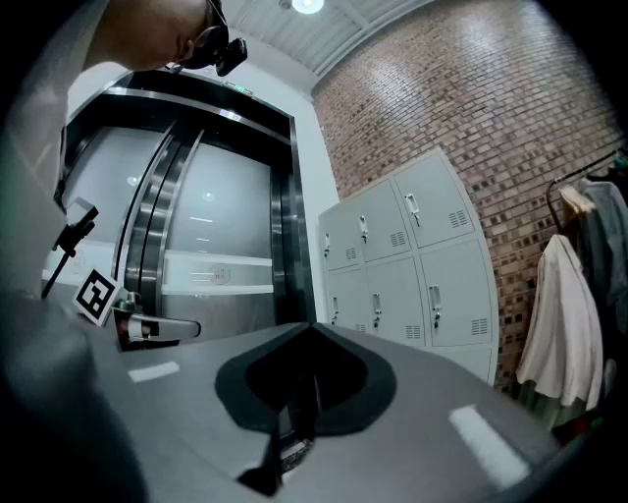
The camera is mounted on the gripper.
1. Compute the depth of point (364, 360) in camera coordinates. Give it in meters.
Roughly 0.057 m from the viewpoint.
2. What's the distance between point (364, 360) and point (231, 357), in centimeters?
I get 6.2 cm.
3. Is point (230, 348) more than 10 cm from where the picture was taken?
Nope.
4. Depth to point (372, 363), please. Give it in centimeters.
Maybe 5.3 cm.
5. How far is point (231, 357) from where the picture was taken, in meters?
That's 0.054 m.
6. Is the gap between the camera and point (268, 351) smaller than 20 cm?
Yep.
